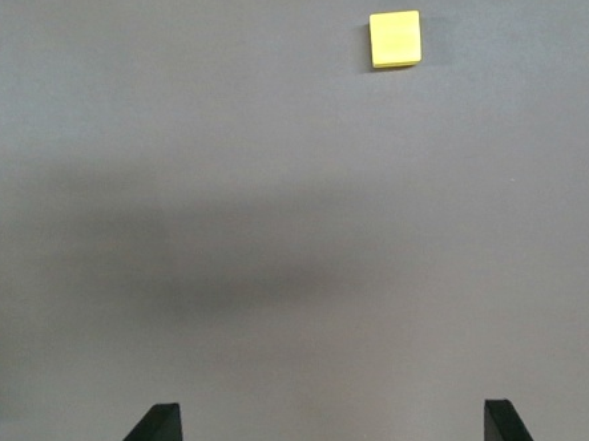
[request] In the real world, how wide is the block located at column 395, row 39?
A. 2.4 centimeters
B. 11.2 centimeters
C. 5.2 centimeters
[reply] C
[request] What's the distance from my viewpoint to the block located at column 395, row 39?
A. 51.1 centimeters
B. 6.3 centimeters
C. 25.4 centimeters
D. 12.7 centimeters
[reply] A
